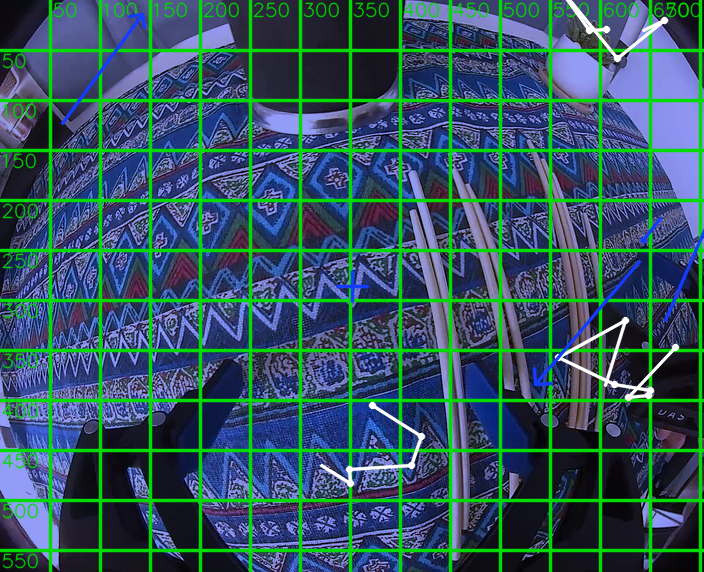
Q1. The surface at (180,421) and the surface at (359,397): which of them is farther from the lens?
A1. surface at (359,397)

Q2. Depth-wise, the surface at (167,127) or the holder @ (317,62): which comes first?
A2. holder @ (317,62)

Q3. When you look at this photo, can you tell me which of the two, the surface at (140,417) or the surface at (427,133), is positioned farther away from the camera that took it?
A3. surface at (427,133)

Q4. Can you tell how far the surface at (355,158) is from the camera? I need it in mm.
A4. 141

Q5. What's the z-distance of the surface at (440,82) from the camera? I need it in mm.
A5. 161

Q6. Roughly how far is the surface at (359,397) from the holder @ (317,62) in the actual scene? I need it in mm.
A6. 167

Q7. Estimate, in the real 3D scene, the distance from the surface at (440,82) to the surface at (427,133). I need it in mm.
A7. 70

